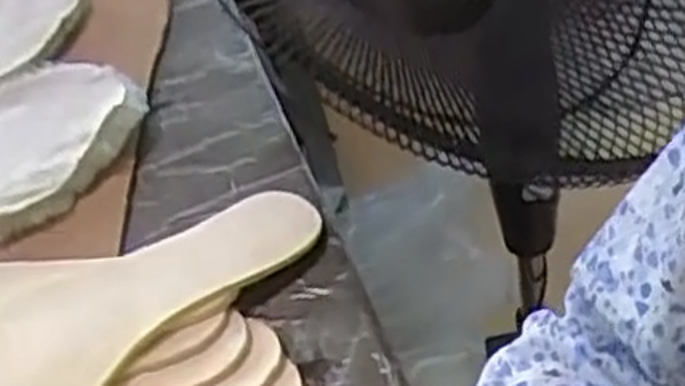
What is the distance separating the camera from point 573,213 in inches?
35.22

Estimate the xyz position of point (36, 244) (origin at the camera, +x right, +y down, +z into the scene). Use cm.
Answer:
(-18.7, 3.2, 65.1)

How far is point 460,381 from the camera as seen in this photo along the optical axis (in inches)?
47.10

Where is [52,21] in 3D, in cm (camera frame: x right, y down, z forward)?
(-20.4, -12.0, 75.9)

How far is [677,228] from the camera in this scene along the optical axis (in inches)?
12.36

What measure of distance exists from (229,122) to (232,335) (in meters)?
0.17

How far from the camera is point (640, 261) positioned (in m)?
0.33

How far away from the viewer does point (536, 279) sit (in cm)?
95.3

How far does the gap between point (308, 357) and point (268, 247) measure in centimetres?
7.3

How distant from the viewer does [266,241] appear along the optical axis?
630 millimetres

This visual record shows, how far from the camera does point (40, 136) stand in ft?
2.26

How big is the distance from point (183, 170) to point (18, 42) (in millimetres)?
172

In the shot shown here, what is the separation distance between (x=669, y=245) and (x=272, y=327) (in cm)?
32.5

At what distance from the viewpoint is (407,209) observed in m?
1.26

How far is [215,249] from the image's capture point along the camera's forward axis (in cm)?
63.7

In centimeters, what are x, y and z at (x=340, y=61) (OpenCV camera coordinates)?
(-0.1, -7.5, 60.0)

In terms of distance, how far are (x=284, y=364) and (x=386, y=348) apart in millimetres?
61

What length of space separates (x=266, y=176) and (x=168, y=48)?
136 mm

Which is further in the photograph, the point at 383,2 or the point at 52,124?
the point at 52,124
